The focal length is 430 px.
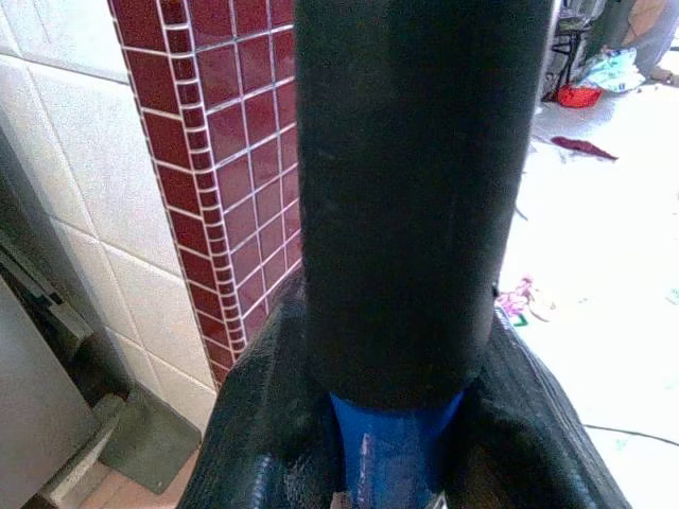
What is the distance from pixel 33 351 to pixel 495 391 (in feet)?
2.585

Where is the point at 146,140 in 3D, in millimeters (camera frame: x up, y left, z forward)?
(101, 179, 401)

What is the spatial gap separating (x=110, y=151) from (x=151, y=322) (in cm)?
31.1

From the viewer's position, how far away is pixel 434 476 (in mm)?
67

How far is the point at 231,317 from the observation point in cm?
50.7

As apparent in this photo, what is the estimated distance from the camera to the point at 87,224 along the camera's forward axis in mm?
599

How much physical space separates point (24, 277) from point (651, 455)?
4.104 ft

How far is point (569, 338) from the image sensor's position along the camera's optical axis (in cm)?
106.6

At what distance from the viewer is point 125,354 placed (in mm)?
838

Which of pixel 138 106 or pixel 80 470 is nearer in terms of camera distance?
pixel 138 106

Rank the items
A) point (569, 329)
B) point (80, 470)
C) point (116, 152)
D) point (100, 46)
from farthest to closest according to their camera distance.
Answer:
point (569, 329)
point (80, 470)
point (116, 152)
point (100, 46)

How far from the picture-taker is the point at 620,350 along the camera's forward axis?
104.1 centimetres

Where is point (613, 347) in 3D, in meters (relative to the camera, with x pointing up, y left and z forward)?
(-0.241, -0.669, 1.046)

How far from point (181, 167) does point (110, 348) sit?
0.622 m

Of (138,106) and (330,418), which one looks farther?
(138,106)

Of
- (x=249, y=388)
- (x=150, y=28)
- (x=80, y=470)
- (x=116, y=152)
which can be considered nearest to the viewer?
(x=249, y=388)

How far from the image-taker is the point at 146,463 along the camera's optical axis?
84.3 centimetres

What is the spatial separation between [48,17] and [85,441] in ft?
2.415

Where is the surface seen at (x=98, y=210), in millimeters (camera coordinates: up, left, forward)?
(49, 311, 556)

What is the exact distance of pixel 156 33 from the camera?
32.5 centimetres

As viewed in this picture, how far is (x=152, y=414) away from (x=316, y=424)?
959mm

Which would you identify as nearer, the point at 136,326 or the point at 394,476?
the point at 394,476

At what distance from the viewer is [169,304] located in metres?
0.597
